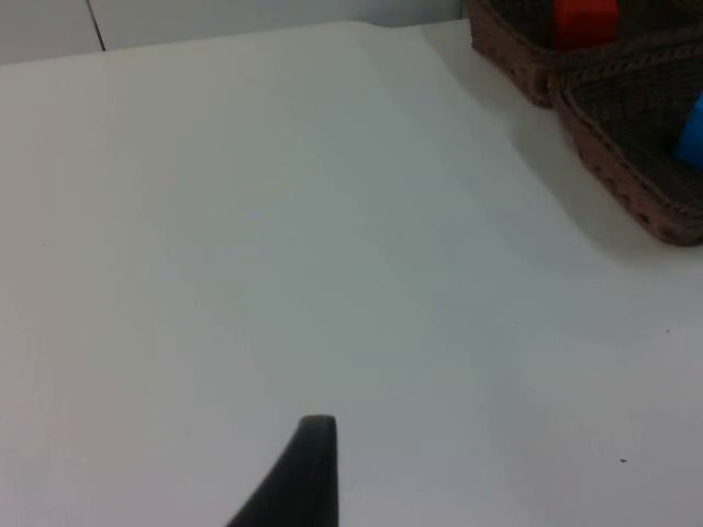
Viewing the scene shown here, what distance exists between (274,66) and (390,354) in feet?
1.238

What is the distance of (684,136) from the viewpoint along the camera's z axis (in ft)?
1.842

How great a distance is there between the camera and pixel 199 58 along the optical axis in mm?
717

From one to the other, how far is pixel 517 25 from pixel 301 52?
23.0cm

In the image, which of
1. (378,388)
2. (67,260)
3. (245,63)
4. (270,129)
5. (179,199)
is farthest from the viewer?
(245,63)

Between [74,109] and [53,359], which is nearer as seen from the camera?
[53,359]

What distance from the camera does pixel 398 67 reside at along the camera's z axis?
0.703 m

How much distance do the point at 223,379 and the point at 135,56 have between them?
1.402ft

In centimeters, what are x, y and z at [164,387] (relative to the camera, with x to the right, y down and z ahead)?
(-12.9, 7.5, 45.4)

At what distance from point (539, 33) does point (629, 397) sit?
42.4 centimetres

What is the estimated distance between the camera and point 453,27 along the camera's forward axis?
75.2 centimetres

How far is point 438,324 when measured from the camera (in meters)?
0.486

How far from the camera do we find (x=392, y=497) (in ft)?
1.321

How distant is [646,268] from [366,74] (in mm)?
342

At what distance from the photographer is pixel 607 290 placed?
0.505m

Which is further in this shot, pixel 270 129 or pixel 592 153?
pixel 270 129

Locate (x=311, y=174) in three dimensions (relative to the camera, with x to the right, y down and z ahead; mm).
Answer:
(-39, -90, 596)

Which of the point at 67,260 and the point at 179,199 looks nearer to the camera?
the point at 67,260

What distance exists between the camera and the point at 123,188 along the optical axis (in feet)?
1.922

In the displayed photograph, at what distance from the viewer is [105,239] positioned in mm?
545

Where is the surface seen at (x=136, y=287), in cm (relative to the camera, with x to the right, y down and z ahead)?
(-16.6, 0.9, 51.2)

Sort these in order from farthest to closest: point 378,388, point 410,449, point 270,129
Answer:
point 270,129
point 378,388
point 410,449

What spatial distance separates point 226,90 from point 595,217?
375 mm
